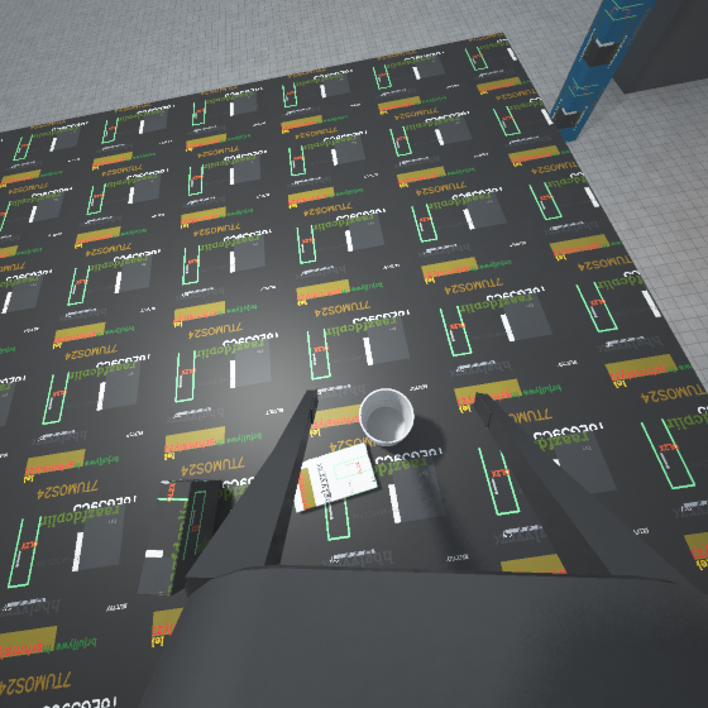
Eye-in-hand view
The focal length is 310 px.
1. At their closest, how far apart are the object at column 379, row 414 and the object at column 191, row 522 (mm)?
approx. 150 millimeters
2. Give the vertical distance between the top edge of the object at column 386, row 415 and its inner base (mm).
approx. 63 millimeters
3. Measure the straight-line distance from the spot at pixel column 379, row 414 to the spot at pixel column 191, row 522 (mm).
approx. 189 millimeters
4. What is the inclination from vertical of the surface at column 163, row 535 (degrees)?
approx. 90°
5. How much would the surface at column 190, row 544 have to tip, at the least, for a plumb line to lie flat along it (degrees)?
approx. 0°
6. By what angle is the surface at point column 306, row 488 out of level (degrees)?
approx. 0°
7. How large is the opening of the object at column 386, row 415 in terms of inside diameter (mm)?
approx. 41 millimeters
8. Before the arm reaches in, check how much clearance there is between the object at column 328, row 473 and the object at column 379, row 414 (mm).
approx. 6 millimeters
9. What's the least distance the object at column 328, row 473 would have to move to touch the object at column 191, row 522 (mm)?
approx. 69 millimeters
